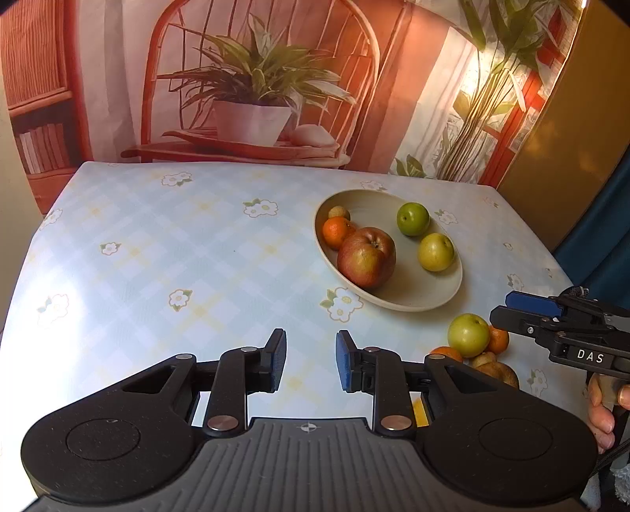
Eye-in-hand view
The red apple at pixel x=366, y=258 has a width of 6.0 cm.
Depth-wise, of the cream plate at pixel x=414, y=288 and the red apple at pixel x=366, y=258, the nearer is the red apple.
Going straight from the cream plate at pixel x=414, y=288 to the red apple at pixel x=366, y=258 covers 9.6 cm.
